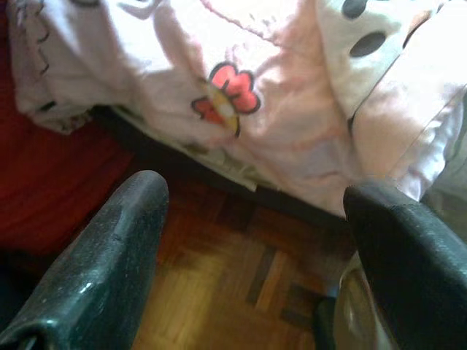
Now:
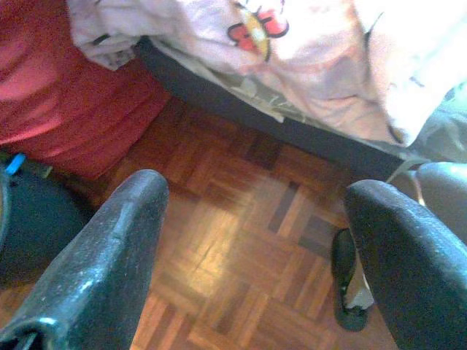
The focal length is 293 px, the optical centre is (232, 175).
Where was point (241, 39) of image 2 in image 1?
[206, 112]
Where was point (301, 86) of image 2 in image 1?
[276, 164]
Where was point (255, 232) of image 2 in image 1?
[231, 306]
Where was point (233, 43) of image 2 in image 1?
[198, 116]
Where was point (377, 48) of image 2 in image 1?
[364, 135]
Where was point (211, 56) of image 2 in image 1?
[174, 128]
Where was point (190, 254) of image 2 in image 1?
[157, 340]
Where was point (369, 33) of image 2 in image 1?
[353, 118]
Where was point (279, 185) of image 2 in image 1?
[254, 251]
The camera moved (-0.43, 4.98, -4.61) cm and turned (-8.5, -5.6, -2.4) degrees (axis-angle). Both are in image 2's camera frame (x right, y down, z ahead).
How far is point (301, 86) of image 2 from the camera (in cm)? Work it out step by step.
In image 1: (276, 164)
Lens distortion: small
Without the rotation = (276, 164) rotated by (8.5, 5.6, 2.4) degrees = (308, 122)
Shift in y = 122 - 86 = 36 px
Pixels from centre = 122 - 175 = -53 px
Depth = (focal length · move down - pixels from centre · move ahead) / shift = (293 · 4.98 - (-53) · (-4.61)) / 36 = (1459.14 - 244.33) / 36 = 1214.81 / 36 = 33.7 cm
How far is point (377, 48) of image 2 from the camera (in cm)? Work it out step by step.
In image 1: (364, 135)
Lens distortion: small
Without the rotation = (364, 135) rotated by (8.5, 5.6, 2.4) degrees = (408, 93)
Shift in y = 93 - 48 = 45 px
Pixels from centre = 93 - 175 = -82 px
Depth = (focal length · move down - pixels from centre · move ahead) / shift = (293 · 4.98 - (-82) · (-4.61)) / 45 = (1459.14 - 378.02) / 45 = 1081.12 / 45 = 24.0 cm
